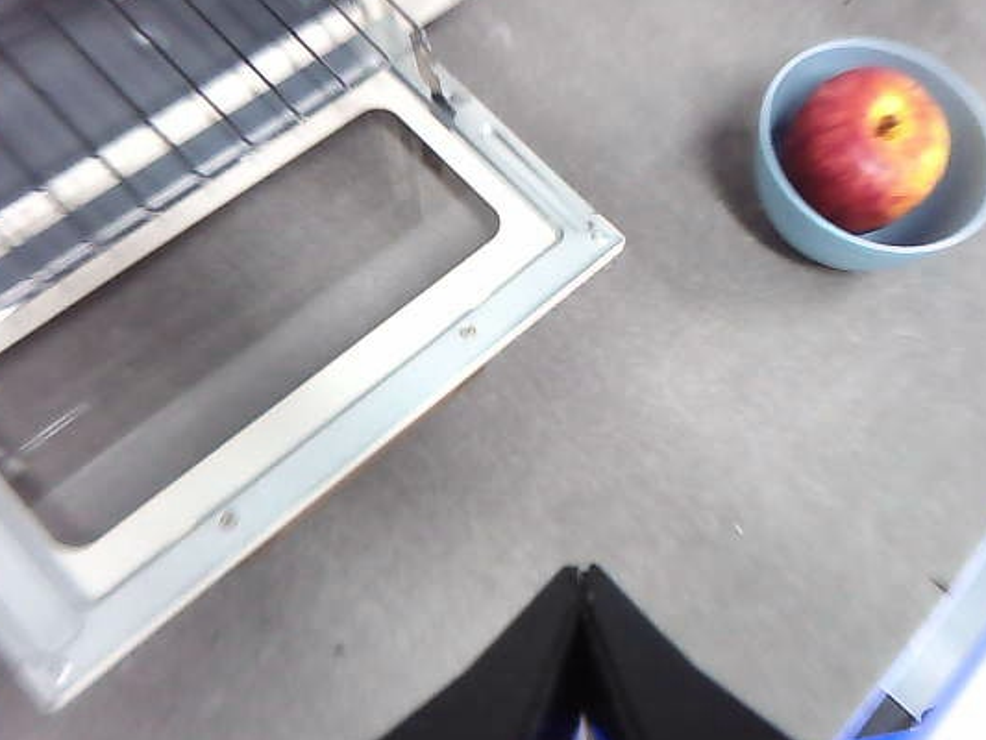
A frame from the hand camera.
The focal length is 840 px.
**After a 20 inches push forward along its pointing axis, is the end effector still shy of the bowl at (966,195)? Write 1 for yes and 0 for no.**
0

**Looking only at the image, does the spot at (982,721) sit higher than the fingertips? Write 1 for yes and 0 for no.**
0.

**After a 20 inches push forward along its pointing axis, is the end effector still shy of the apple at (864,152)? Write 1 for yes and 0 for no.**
0

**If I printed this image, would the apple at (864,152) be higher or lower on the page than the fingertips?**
In the image, the apple at (864,152) appears higher than the fingertips.

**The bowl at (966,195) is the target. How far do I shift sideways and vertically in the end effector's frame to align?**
Shift 187 millimetres right and 31 millimetres up.

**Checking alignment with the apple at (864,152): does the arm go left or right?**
From what I can see, right.

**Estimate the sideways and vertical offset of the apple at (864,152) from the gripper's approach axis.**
Move 130 millimetres right and 52 millimetres up.

